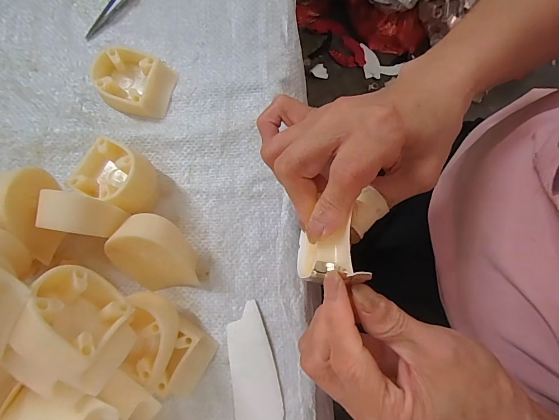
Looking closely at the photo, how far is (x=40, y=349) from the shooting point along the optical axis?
161 millimetres

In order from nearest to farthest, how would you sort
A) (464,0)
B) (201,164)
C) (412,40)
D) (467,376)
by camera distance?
(467,376) < (201,164) < (464,0) < (412,40)

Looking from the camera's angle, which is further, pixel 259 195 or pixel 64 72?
pixel 64 72

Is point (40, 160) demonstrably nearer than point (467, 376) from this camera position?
No

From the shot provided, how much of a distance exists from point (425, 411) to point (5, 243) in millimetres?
248

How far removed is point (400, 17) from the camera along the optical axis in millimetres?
980

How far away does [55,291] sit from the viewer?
7.37 inches

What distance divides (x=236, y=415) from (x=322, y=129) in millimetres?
201

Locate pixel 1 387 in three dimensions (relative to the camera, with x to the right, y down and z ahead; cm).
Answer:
(-14.7, 9.4, 17.9)

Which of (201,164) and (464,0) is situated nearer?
(201,164)

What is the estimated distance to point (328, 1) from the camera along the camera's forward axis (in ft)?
3.34

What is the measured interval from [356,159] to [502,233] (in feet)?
0.48

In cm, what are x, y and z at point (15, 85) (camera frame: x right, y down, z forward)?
(-22.9, -10.9, 29.4)

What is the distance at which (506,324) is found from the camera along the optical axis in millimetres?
235

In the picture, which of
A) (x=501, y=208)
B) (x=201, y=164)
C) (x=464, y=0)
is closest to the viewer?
(x=501, y=208)

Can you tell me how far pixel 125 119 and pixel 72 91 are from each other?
0.06 meters

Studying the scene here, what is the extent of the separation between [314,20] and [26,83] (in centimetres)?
95.5

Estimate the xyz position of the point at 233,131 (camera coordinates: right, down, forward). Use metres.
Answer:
(-0.038, -0.064, 0.276)

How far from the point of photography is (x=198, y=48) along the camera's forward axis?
29.1cm

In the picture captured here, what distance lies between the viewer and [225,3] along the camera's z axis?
0.971 ft

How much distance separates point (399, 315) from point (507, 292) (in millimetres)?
110

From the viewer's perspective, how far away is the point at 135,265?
23.4 cm

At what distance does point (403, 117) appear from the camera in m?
0.17
